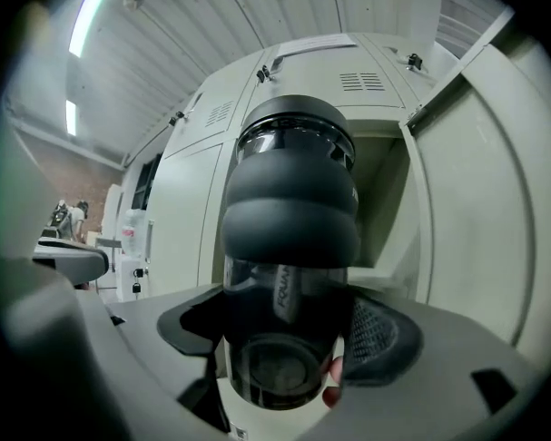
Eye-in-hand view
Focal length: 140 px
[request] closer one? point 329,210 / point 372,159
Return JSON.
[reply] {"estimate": "point 329,210"}
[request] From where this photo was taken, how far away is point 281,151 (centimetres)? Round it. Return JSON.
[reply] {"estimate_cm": 8}
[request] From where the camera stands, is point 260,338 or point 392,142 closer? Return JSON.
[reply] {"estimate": "point 260,338"}
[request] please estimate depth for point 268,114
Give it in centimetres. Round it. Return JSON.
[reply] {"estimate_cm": 8}
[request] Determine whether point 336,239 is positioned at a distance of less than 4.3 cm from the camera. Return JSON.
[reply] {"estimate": false}
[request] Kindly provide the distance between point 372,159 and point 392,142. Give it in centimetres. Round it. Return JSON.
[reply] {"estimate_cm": 6}
